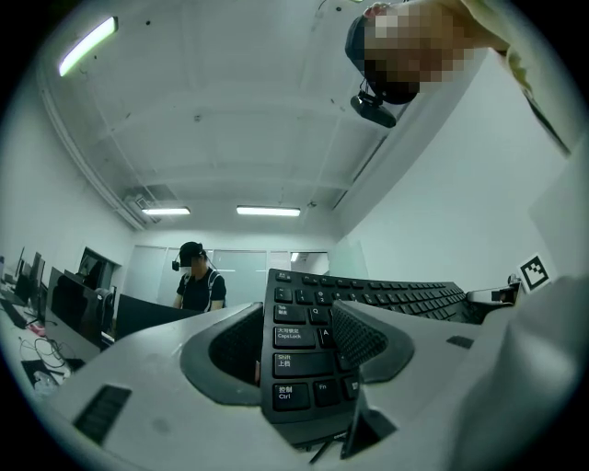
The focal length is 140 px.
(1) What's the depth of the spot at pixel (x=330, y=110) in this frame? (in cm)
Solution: Roughly 148.6 centimeters.
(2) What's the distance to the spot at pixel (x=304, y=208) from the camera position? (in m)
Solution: Roughly 3.452 meters.
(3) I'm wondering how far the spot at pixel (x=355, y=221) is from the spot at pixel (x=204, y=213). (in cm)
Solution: Roughly 351.2 centimeters.
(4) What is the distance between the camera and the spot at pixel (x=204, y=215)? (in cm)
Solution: Roughly 299.9 centimeters.
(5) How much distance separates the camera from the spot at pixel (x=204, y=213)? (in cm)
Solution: Roughly 301.4 centimeters.
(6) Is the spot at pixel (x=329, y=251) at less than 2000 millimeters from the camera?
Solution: No.
